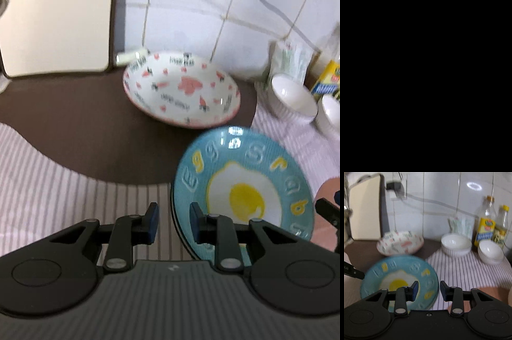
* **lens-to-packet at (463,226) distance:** 378 millimetres
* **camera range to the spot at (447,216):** 395 millimetres
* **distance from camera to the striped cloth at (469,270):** 299 millimetres
